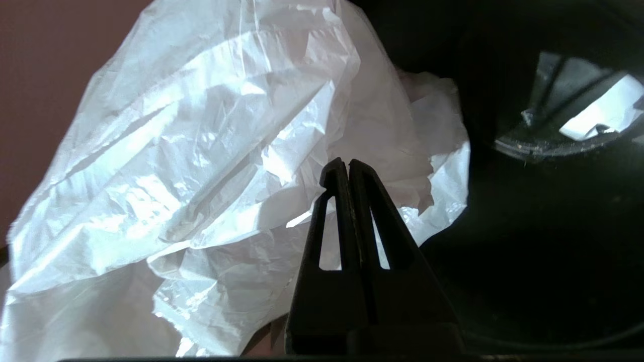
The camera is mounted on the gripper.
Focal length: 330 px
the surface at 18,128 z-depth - 457 millimeters
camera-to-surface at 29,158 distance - 477 millimeters
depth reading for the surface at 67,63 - 468 millimeters
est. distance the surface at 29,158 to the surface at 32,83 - 111 millimeters
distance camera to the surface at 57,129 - 490 millimeters
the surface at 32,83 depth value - 450 millimeters
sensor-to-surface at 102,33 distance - 485 millimeters
